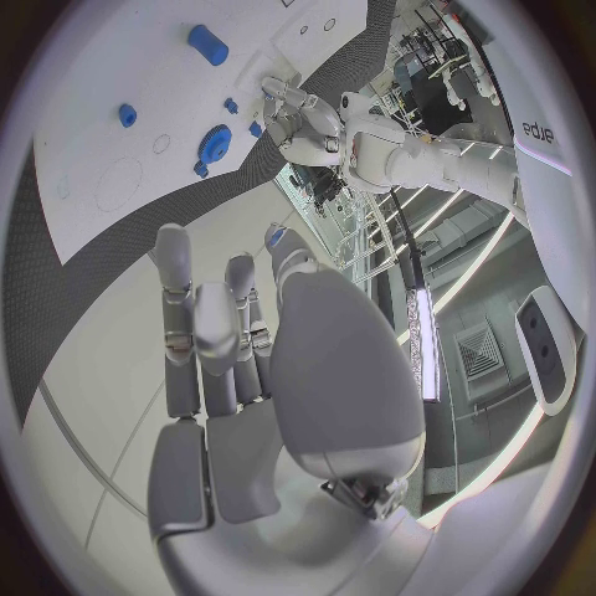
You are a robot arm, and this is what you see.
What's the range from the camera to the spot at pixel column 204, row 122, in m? 0.157
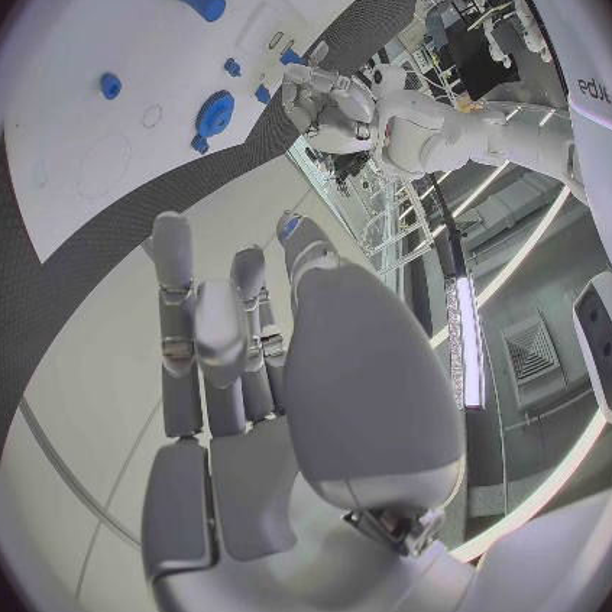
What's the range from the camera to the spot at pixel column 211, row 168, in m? 0.339
